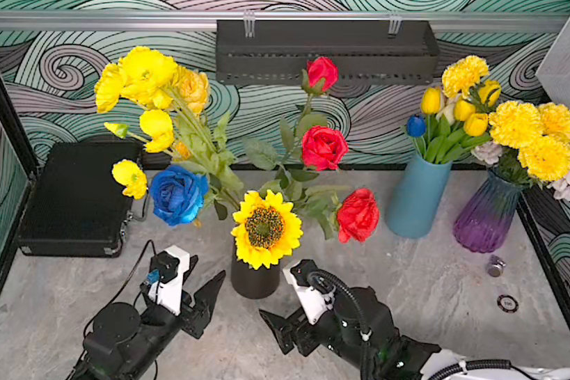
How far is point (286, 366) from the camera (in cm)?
91.7
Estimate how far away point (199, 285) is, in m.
1.028
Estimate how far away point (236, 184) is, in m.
0.736
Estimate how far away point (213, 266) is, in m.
1.047
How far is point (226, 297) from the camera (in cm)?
101.5
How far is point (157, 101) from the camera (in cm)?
64.6
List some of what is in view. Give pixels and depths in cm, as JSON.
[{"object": "yellow tulip bouquet", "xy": [440, 131], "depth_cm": 89.3}, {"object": "teal ceramic vase", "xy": [414, 207], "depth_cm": 102.4}]
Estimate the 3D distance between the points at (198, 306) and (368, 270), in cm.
46.4
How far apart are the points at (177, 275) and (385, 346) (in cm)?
28.7
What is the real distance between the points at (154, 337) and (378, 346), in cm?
29.6
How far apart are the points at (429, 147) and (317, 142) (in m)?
0.390
